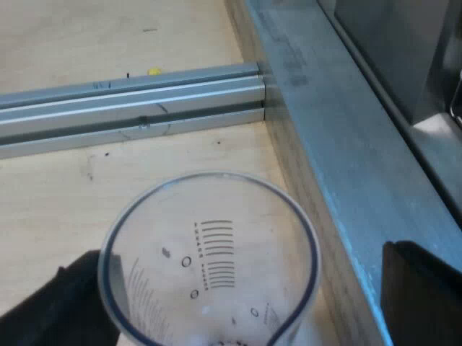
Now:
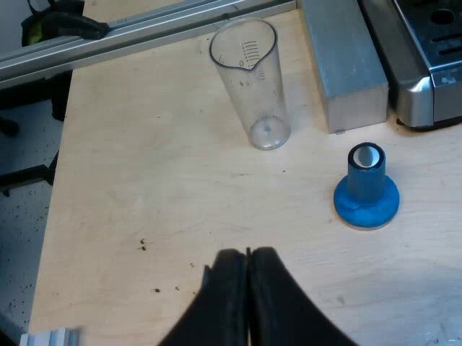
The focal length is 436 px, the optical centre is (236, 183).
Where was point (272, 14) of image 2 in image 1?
[221, 126]
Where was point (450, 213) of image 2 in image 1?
out of view
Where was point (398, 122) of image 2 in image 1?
out of view
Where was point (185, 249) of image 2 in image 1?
out of view
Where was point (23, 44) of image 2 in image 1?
out of view
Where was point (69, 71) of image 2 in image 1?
out of view
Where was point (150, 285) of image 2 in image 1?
out of view
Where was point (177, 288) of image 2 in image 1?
out of view
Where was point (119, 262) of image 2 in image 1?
out of view
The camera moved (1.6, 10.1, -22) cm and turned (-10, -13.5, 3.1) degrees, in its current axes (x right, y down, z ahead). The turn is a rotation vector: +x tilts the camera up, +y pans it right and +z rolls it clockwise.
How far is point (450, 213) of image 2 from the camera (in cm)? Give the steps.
Same point in image 1: out of view, so can't triangulate
Depth by eye ~ 34.0 cm
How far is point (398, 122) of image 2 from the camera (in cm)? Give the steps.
Same point in image 1: out of view, so can't triangulate
Depth by eye ~ 39.3 cm
